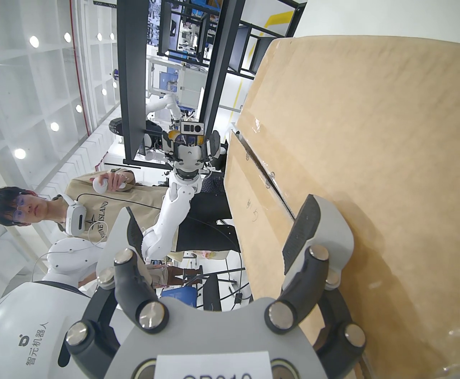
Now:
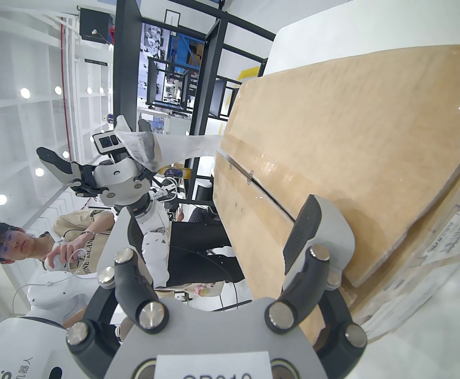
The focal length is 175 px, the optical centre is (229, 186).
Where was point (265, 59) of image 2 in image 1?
[301, 4]
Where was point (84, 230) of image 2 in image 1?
[98, 195]
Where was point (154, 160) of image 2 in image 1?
moved
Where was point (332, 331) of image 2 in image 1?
on the gripper
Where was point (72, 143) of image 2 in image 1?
[84, 96]
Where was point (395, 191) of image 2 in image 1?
moved
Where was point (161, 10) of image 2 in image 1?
out of view
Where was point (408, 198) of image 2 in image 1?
moved
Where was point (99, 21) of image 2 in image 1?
out of view
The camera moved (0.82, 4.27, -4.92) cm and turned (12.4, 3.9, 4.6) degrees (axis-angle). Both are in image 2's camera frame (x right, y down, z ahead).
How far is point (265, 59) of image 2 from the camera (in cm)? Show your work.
Same point in image 1: (301, 4)
Lens distortion: too large to triangulate
Estimated depth ≈ 96.5 cm
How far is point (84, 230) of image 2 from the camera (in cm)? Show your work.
Same point in image 1: (98, 195)
Lens distortion: too large to triangulate
Estimated depth ≈ 84.3 cm
